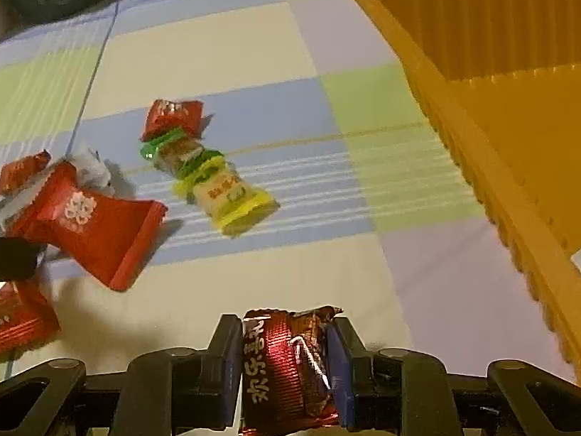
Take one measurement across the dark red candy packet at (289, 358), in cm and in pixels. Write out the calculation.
True size ≈ 3.1 cm
Edge pixels: (287, 434), (291, 312)
Apparent size = √((291 − 287)² + (434 − 312)²) = 122 px
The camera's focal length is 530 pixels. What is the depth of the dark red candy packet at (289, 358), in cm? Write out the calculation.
Depth = focal length × true size ÷ apparent size = 530 × 3.1 ÷ 122 = 13.5 cm
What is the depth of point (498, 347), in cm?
18.2
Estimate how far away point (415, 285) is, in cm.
21.0
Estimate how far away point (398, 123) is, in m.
0.29
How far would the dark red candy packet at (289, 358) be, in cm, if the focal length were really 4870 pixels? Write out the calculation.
Depth = focal length × true size ÷ apparent size = 4870 × 3.1 ÷ 122 = 123.7 cm
